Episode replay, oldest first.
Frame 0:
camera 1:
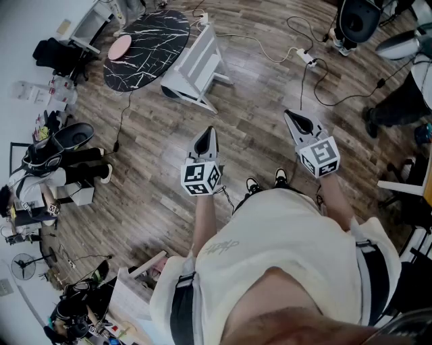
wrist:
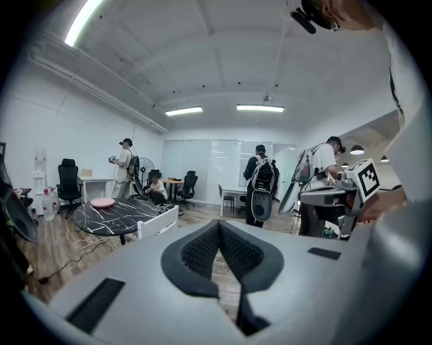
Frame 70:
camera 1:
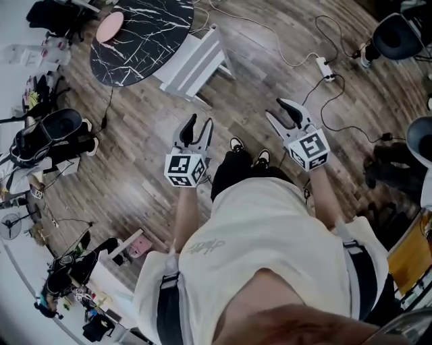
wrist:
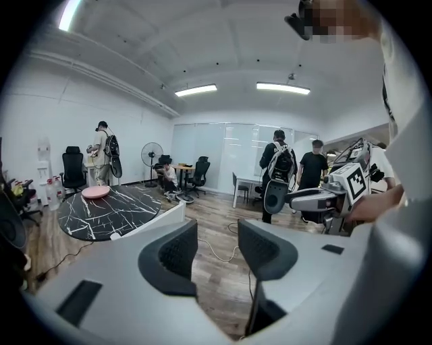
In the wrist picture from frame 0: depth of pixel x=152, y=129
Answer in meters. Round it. 3.5 meters.
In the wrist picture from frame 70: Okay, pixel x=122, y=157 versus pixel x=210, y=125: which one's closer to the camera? Pixel x=122, y=157.
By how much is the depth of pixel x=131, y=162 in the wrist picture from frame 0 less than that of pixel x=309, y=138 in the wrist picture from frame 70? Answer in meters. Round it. 0.7 meters.
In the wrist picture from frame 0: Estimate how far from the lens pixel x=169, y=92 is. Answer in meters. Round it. 2.7 meters.
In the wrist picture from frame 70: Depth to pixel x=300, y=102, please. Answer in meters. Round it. 2.4 meters.
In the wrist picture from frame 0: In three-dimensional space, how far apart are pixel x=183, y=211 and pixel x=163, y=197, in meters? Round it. 0.7 meters.
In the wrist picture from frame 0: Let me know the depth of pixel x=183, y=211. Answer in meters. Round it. 2.6 meters.
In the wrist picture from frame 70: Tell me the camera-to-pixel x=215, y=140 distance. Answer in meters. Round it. 3.3 meters.
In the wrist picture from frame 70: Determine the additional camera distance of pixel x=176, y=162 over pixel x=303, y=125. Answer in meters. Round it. 1.4 meters.
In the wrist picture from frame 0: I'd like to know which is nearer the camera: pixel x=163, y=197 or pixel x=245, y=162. Pixel x=163, y=197.
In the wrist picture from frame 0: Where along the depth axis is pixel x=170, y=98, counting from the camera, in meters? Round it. 2.9 meters.
